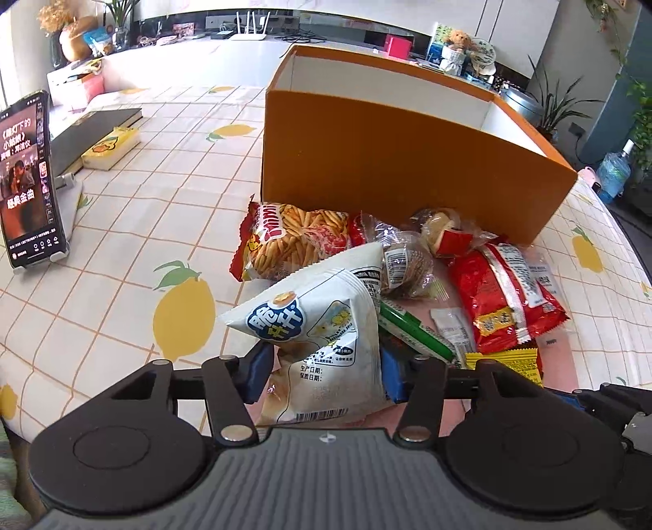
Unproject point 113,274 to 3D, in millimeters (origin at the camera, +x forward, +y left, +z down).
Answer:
(204, 174, 1)

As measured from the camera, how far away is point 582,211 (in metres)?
0.415

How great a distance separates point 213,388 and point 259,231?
14.5cm

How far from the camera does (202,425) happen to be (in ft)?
0.498

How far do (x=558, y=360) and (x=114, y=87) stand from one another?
2356 millimetres

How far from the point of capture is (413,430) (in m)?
0.061

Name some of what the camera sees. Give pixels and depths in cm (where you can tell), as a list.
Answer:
- worktop (122, 228): 23.3 cm
- red foil bag (501, 293): 20.5 cm
- stand (60, 256)
- green packet (411, 328): 19.5 cm
- red label (448, 234): 22.4 cm
- white snack bag (321, 326): 13.0 cm

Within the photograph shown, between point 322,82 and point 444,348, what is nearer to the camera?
point 444,348

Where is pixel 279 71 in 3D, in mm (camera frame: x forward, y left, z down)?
(221, 42, -176)

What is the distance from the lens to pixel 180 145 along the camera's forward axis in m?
0.323

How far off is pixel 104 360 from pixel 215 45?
5.719 feet

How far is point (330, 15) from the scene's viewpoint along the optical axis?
4.279ft

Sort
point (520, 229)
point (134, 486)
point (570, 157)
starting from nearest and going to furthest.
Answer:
point (134, 486)
point (520, 229)
point (570, 157)

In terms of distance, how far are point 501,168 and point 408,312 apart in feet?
0.477

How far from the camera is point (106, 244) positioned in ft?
0.720

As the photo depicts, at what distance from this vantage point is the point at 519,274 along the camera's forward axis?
0.714ft

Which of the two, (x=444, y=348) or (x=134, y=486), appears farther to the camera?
(x=444, y=348)

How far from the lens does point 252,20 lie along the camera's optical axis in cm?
126.6
